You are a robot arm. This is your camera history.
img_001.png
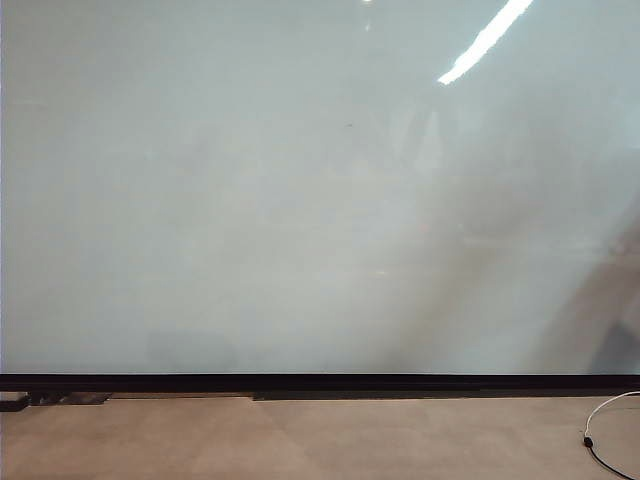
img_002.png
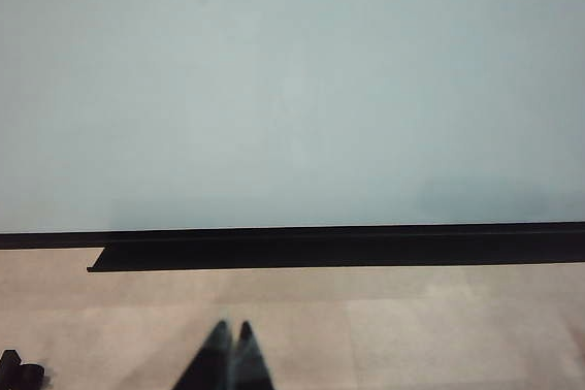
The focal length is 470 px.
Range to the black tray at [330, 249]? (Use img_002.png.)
0.422 metres
